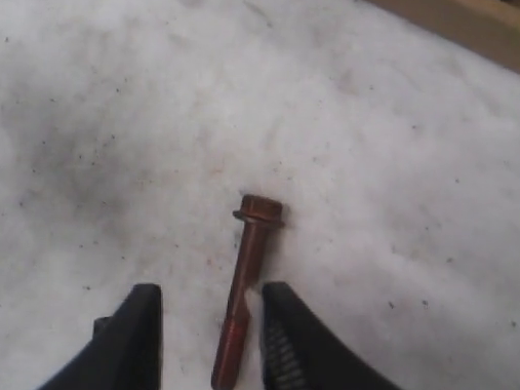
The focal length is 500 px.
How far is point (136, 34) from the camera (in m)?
0.220
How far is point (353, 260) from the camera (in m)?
0.187
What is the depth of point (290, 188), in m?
0.196
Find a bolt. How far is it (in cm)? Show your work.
Position in the image: (242, 284)
Opposite edges: (237, 379), (261, 196)
Apparent size = sqrt((261 - 237)^2 + (379 - 196)^2) = 185 px
True size ≈ 7.1 cm
Depth = focal length * true size / apparent size = 500 * 7.1 / 185 = 19.2 cm
